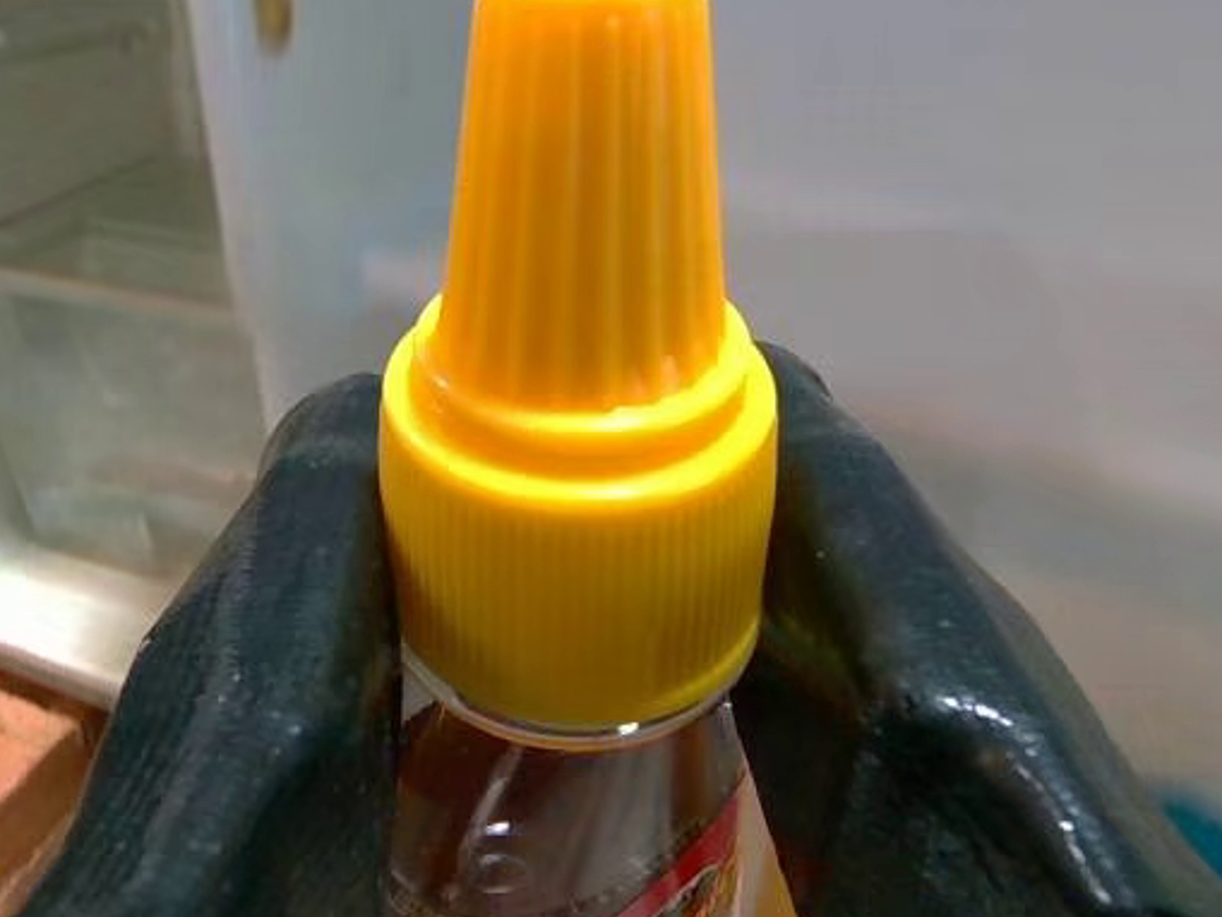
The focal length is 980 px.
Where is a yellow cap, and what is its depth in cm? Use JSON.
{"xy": [579, 392], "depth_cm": 5.9}
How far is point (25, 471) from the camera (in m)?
0.672
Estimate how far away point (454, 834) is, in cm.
7.6
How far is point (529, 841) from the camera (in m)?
0.075
